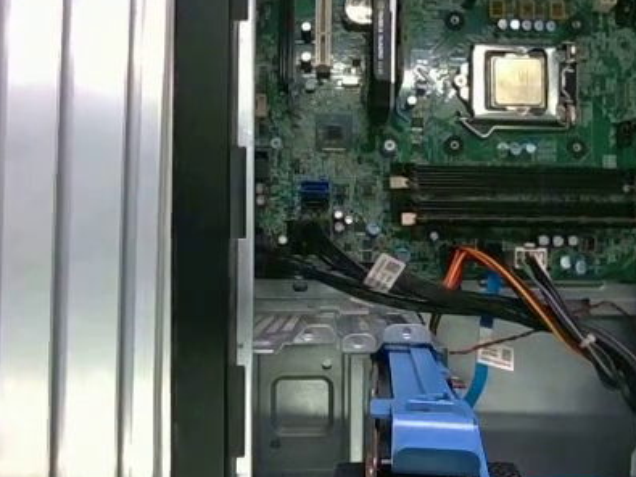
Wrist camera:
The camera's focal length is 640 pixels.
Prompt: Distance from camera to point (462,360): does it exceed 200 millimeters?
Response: yes

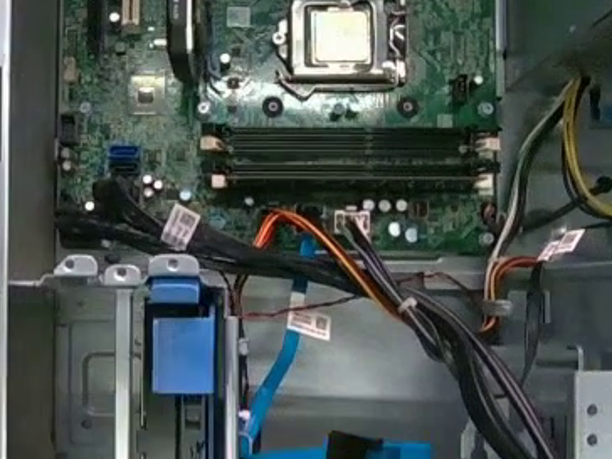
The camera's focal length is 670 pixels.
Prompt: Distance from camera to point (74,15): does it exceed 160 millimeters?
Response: yes

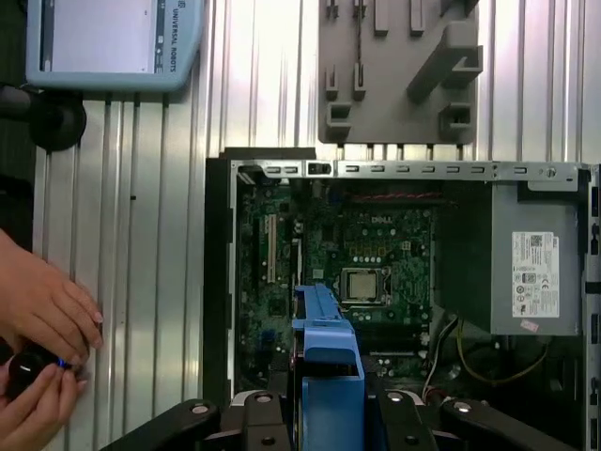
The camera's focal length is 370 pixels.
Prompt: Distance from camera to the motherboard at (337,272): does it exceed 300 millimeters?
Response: yes

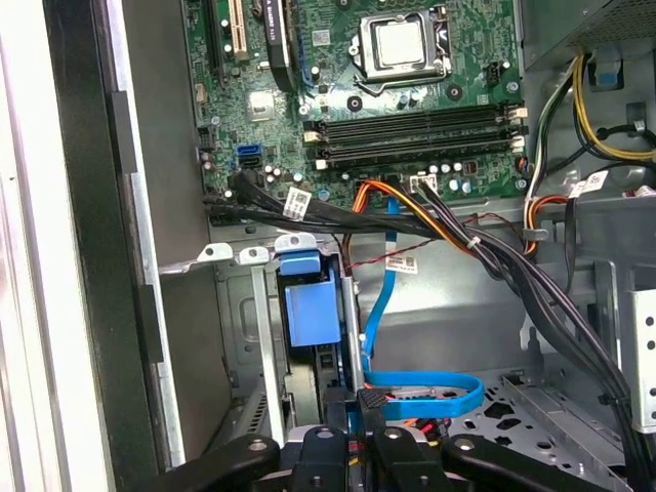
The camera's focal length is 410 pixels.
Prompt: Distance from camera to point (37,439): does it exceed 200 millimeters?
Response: yes

